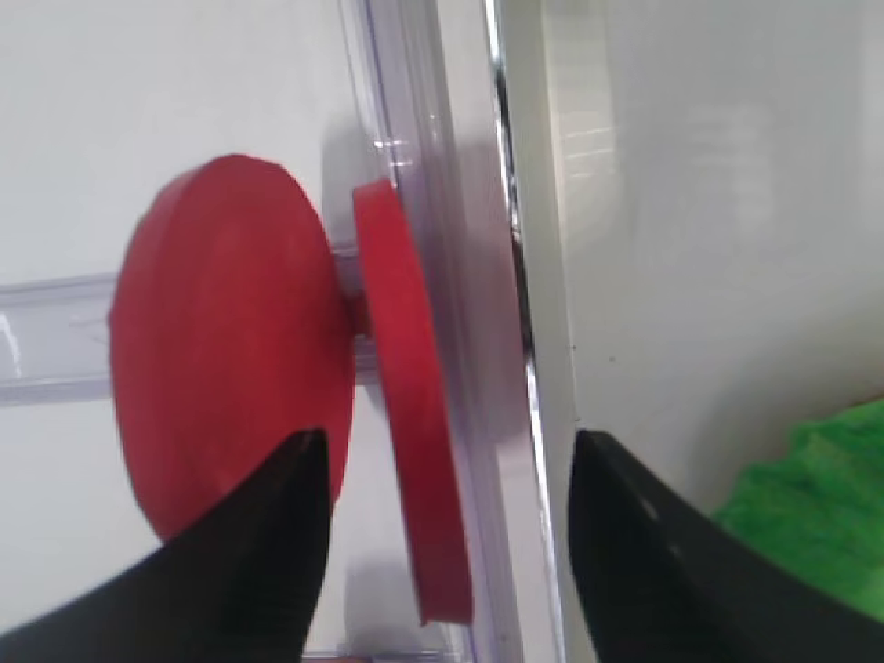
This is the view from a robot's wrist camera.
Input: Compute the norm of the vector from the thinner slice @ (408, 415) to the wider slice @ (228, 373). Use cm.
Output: 3cm
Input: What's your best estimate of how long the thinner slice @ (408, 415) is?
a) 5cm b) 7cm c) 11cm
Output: b)
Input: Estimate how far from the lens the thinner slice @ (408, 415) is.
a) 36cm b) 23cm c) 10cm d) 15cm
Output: c)
